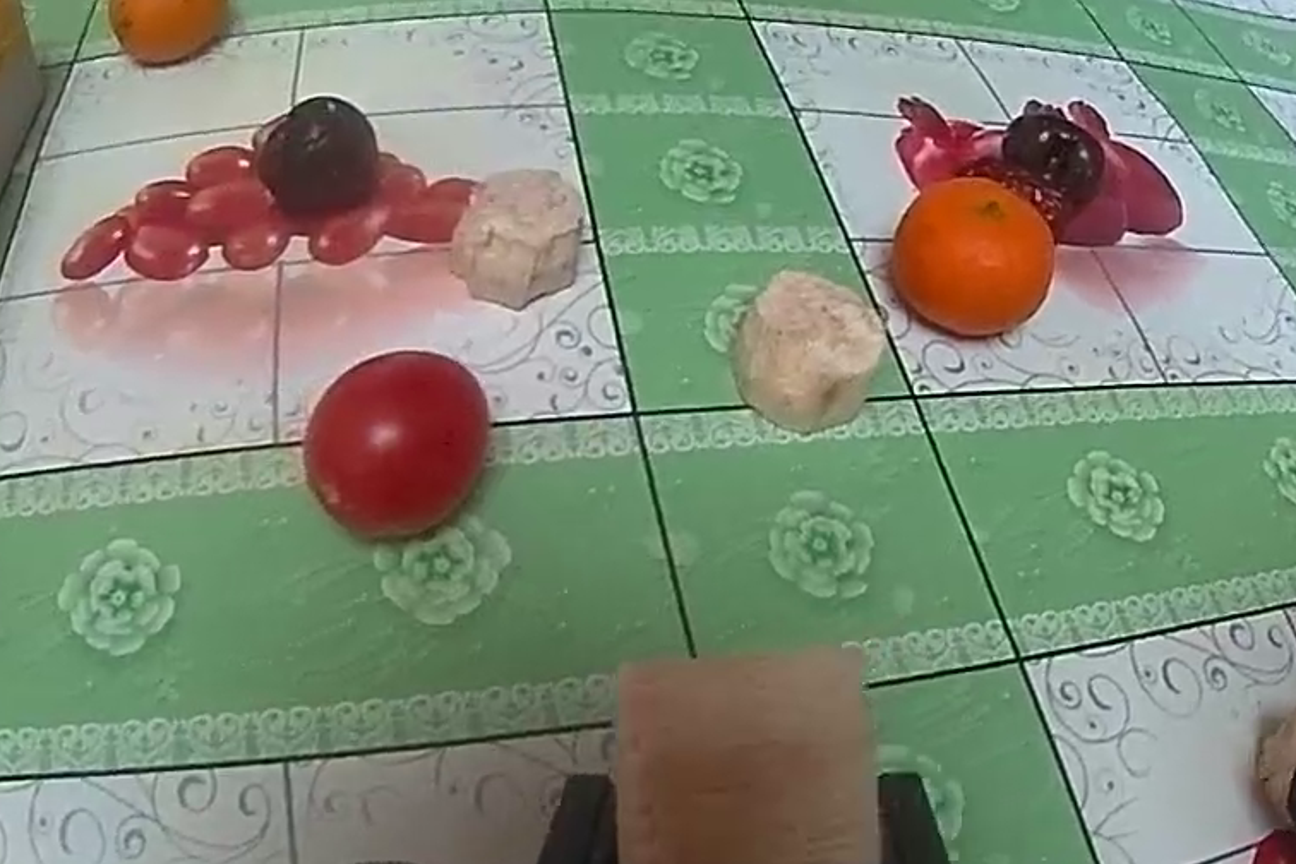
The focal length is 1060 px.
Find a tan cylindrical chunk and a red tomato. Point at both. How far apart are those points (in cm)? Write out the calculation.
Tan cylindrical chunk: at (743, 811), depth ≈ 10.1 cm
Red tomato: at (395, 444), depth ≈ 15.6 cm
Gap across the image ≈ 6.7 cm
Depth gap = 15.6 - 10.1 = 5.5 cm
Total distance = sqrt(gap across the image^2 + depth gap^2) = sqrt(6.7^2 + 5.5^2) = 8.7 cm
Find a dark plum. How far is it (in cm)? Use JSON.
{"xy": [321, 153], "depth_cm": 19.4}
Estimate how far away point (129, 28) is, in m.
0.213
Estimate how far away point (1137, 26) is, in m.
0.336
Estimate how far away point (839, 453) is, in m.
0.202
